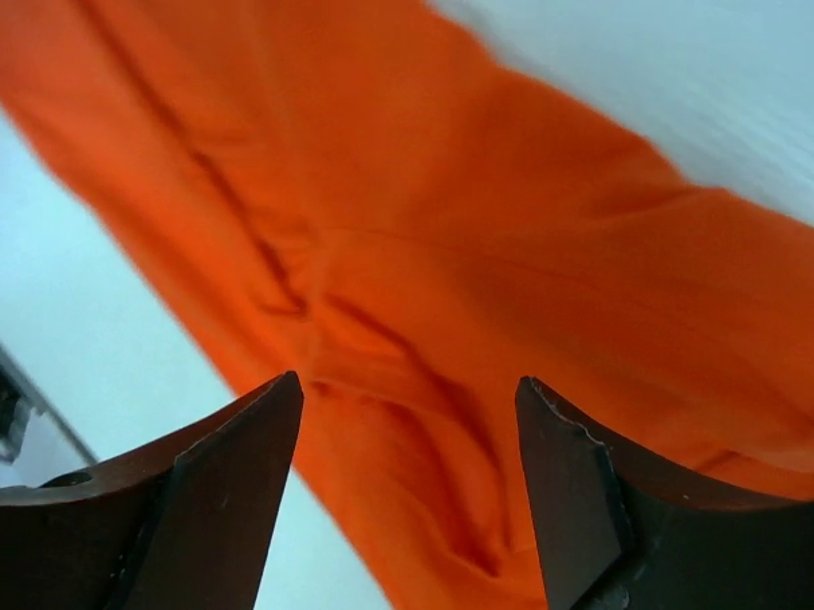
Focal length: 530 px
Measure the sideways offset of the orange cloth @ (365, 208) from the jaws. Measure in cm.
left by 2.3
how far ahead of the gripper tips is the orange cloth along its axis
Measure in cm. Number only.
10.7
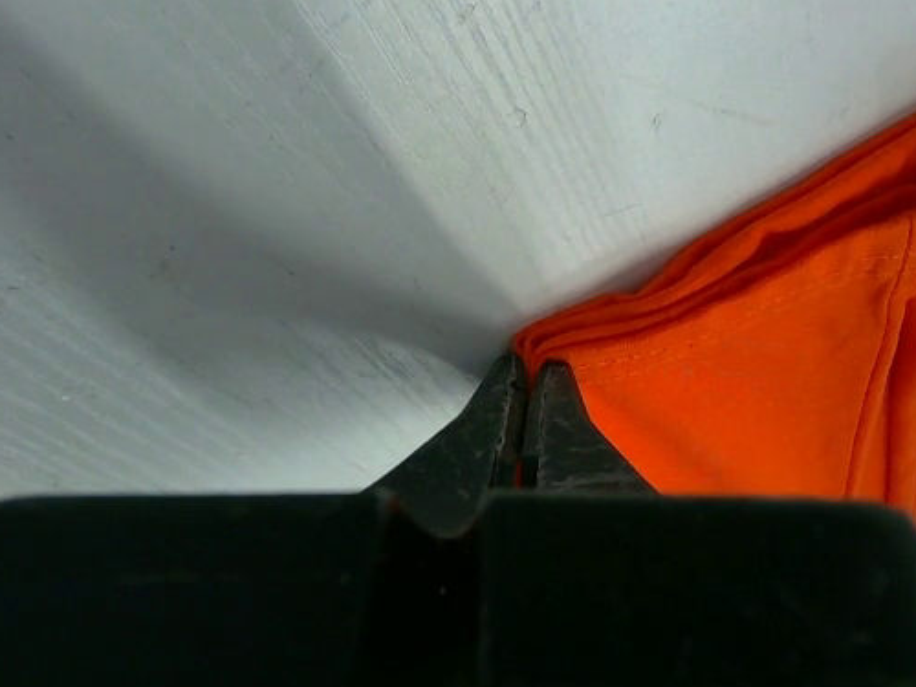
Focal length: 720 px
Measure the sideways offset of the orange cloth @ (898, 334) from the jaws. Measure in cm.
right by 9.5
how far ahead of the gripper tips is the orange cloth along its axis
Measure in cm. Number only.
3.2
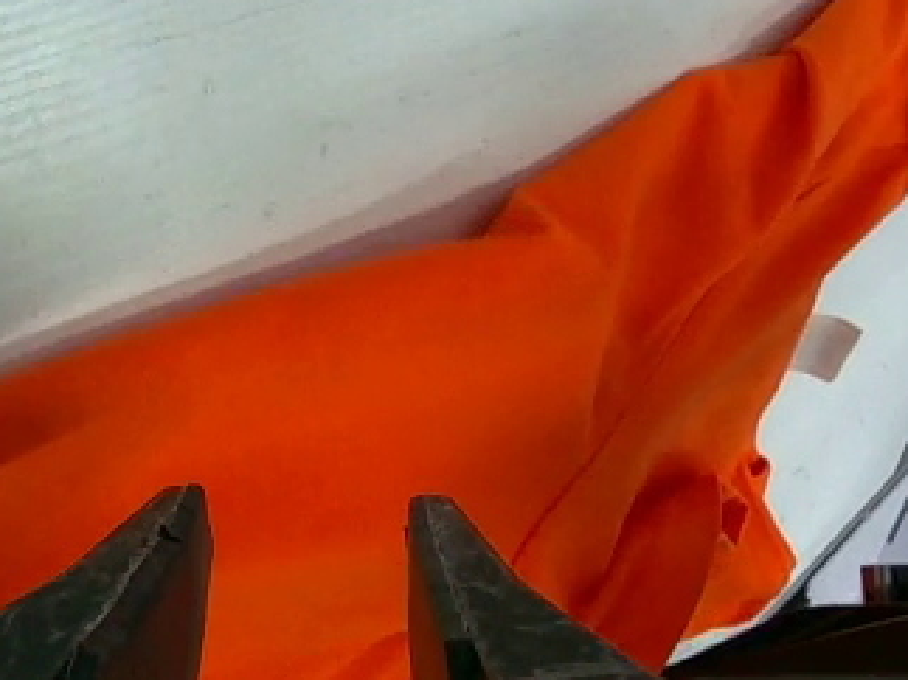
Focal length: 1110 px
Measure the sideways offset of the orange cloth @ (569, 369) from the jaws. Measure in cm.
right by 5.7
how far ahead of the gripper tips is the orange cloth along its axis
Measure in cm. Number only.
8.6
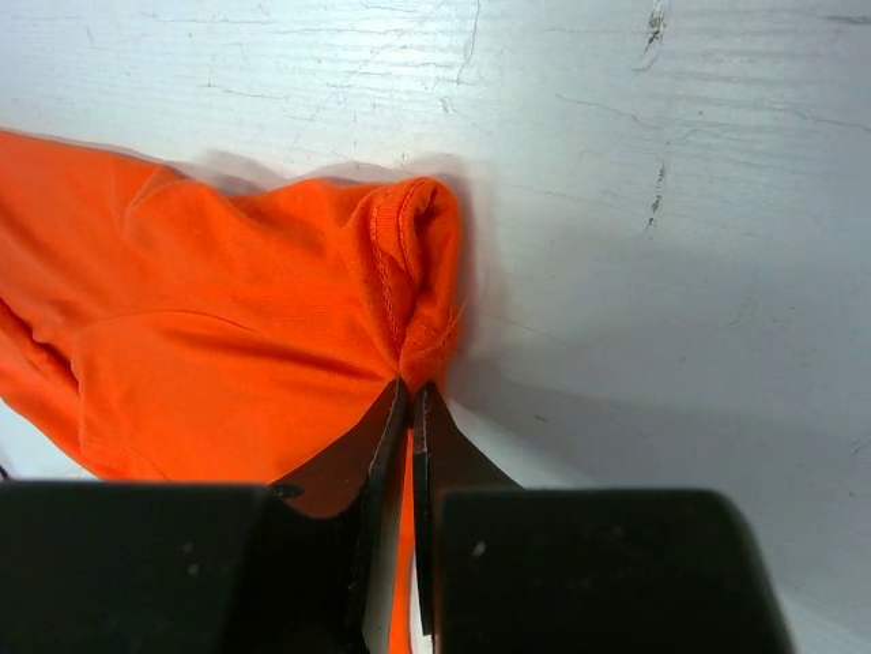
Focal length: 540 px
Measure the sideways offset of the orange cloth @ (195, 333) from the jaws. Measure in cm.
left by 9.1
how far ahead of the gripper tips is the orange cloth along its axis
Measure in cm. Number only.
5.4
